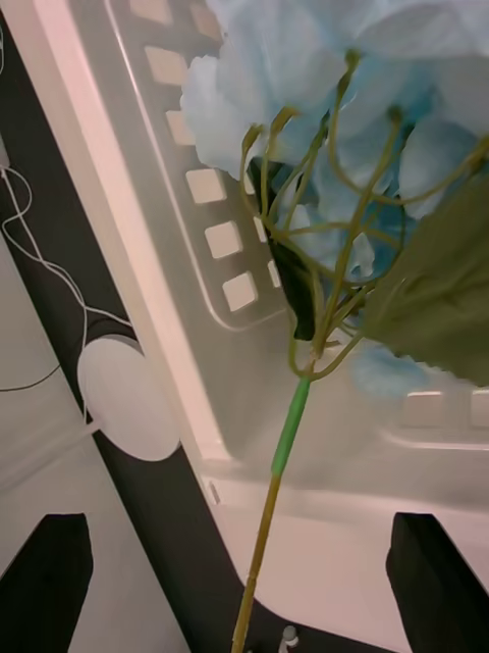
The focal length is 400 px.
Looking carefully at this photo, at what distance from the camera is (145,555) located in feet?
6.30

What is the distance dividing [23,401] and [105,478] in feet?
1.71

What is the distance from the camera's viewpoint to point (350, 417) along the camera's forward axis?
18.0 cm

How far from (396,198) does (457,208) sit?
0.02 m

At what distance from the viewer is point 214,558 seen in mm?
1698

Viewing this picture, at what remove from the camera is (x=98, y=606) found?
1.64 m

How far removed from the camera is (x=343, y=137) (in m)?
0.12

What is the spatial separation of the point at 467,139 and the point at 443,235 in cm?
2.7

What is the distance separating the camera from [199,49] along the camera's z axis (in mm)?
184

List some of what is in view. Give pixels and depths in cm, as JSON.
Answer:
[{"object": "blue flower", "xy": [336, 123], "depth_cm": 11.4}]

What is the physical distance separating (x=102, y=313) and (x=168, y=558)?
121.4 cm

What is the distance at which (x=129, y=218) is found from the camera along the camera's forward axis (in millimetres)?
153

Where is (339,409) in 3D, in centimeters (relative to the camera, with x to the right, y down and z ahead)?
(4.6, 3.9, 18.8)

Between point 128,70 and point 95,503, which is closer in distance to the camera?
point 128,70

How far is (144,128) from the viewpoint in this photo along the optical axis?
0.15 metres

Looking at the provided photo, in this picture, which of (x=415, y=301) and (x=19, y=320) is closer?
(x=415, y=301)

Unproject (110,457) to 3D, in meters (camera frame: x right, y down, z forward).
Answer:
(-0.599, 0.596, 1.812)

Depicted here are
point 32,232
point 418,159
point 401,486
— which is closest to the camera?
point 418,159
